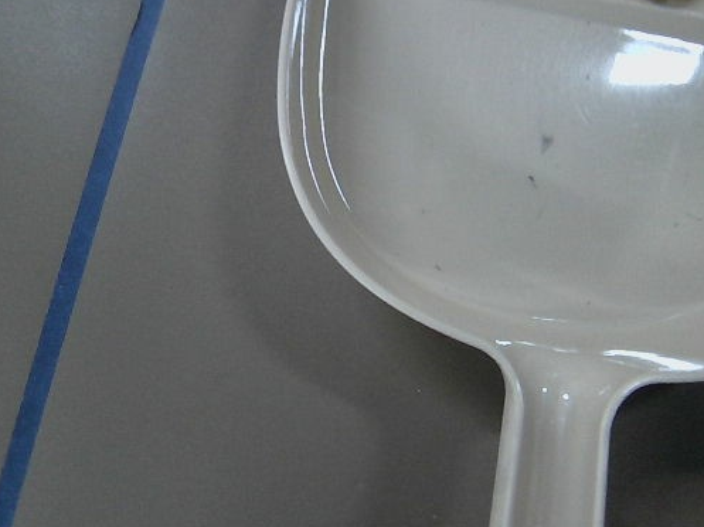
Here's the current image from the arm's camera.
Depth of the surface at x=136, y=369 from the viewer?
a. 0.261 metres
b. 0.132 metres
a.
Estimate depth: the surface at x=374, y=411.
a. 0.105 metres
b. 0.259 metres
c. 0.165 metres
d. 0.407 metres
b.
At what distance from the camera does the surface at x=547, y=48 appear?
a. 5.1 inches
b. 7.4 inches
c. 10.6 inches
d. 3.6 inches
c.
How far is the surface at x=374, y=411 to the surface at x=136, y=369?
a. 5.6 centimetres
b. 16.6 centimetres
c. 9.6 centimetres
c.
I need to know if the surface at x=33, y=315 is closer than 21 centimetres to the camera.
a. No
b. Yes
a.
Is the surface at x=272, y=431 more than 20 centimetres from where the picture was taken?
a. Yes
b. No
a.
